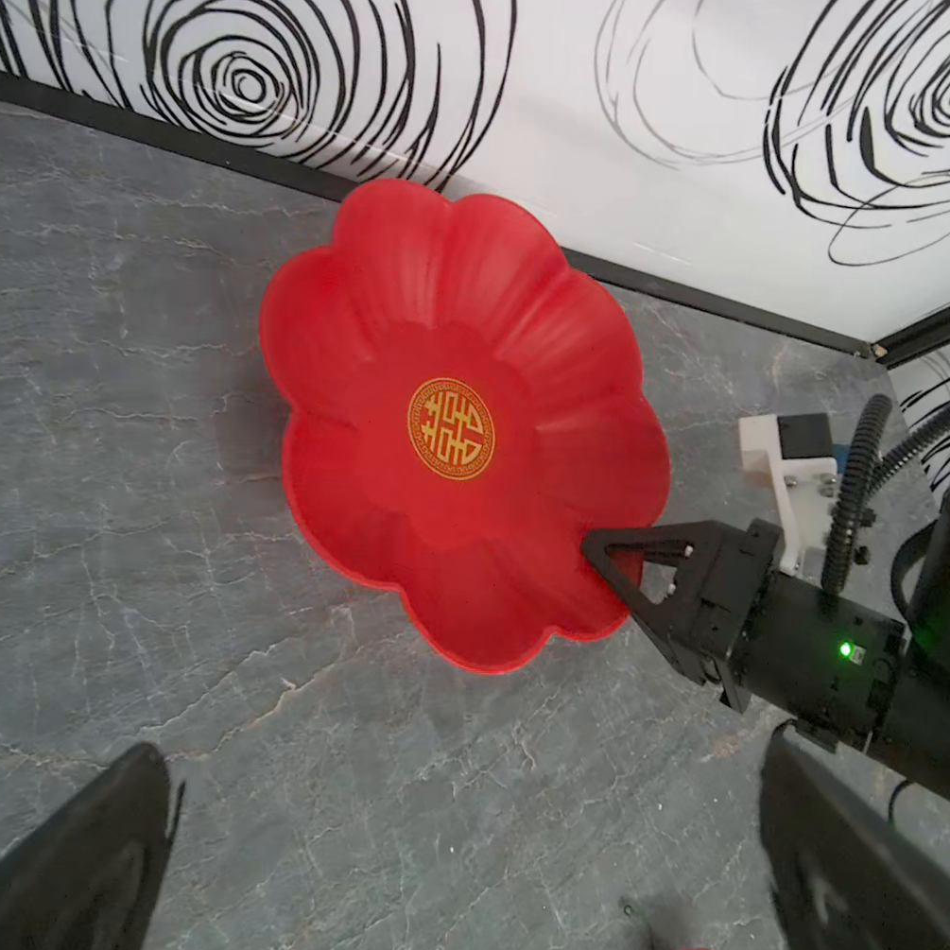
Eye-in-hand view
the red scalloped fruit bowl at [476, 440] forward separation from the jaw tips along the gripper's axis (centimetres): 27
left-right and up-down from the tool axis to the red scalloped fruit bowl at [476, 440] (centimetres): right 1 and down 10
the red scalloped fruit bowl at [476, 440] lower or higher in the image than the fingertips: higher
